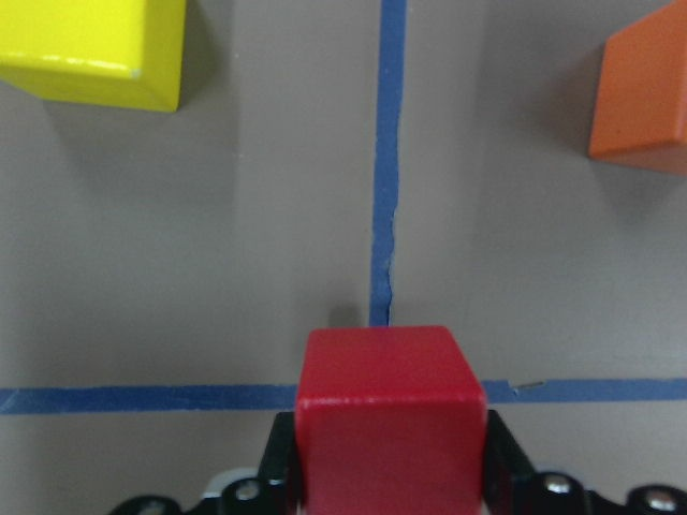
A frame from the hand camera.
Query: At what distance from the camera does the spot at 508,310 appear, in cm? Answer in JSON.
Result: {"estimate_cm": 20.2}
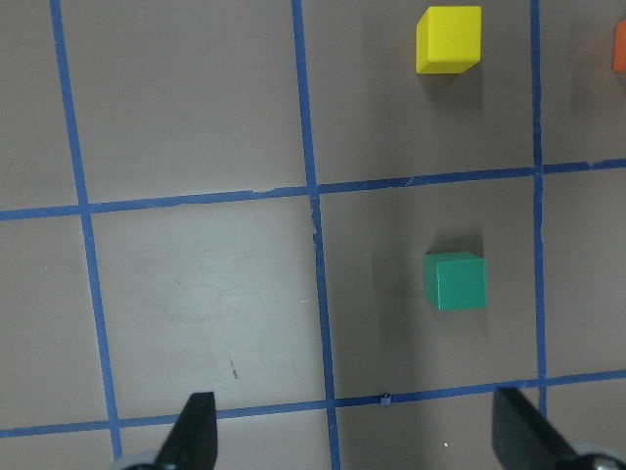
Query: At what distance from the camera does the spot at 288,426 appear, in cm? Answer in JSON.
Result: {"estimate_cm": 50.8}
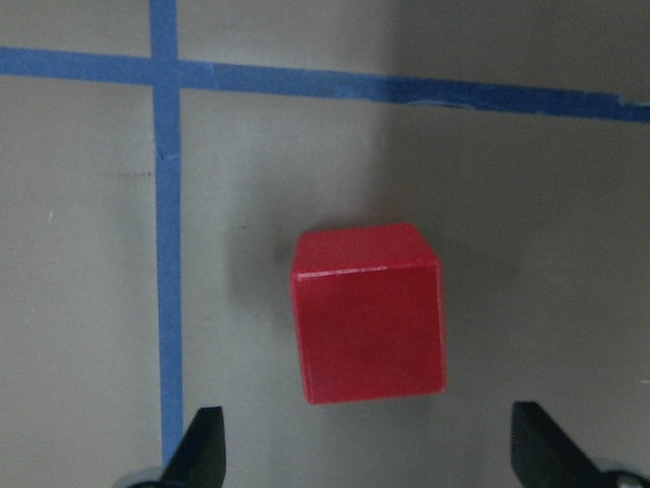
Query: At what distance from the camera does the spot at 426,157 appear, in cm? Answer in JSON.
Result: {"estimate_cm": 18.4}
